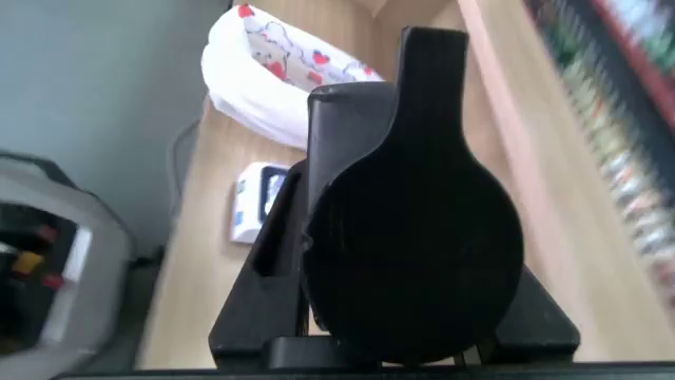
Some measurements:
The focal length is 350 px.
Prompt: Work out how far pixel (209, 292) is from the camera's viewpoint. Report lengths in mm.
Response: Approx. 393 mm.

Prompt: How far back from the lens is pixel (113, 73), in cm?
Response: Approx. 120.6 cm.

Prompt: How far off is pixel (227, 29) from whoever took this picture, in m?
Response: Approx. 0.476 m.

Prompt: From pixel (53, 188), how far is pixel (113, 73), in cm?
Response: Approx. 65.6 cm.

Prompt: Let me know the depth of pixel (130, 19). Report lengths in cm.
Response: Approx. 133.9 cm.

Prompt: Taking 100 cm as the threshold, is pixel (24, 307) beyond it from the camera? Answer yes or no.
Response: No.

